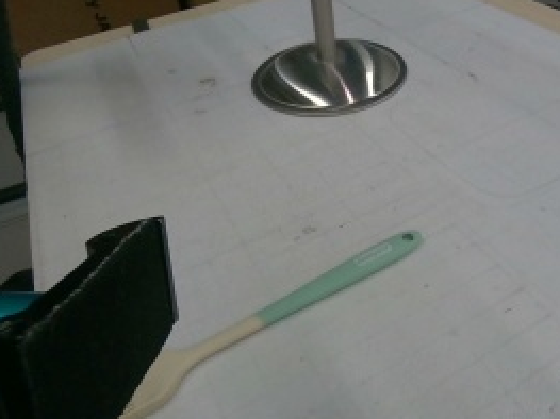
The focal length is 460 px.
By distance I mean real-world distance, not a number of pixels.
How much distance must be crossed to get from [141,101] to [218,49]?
11.5 cm

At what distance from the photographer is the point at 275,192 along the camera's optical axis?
0.33m

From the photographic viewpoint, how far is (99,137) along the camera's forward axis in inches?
16.66

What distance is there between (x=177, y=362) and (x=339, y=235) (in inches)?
4.62

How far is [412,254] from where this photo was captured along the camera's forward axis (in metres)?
0.27

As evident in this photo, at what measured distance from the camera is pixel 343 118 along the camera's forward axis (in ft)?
1.26

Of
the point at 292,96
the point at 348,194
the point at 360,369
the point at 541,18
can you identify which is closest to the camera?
the point at 360,369

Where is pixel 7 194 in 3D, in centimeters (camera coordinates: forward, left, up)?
(146.5, 78.6, 4.3)

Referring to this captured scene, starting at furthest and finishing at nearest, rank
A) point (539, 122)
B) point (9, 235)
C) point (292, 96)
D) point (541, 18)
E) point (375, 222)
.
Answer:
1. point (9, 235)
2. point (541, 18)
3. point (292, 96)
4. point (539, 122)
5. point (375, 222)

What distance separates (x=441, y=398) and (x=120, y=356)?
17.2 centimetres

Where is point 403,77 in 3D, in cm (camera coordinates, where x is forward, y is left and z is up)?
(41.4, -11.3, 12.1)

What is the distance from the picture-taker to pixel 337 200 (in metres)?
0.31

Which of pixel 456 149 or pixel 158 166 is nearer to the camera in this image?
pixel 456 149

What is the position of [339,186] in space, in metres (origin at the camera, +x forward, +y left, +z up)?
(0.322, -0.042, 0.016)

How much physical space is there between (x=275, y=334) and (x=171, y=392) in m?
0.06

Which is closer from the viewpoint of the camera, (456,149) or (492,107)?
(456,149)

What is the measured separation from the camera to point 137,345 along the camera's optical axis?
81mm

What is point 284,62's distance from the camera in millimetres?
457

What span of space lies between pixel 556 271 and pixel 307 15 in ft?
1.42

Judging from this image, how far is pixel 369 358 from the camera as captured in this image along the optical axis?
22.4 centimetres

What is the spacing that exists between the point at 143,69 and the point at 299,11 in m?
0.20

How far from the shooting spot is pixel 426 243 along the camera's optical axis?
27.0 cm

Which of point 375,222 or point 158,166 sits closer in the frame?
point 375,222
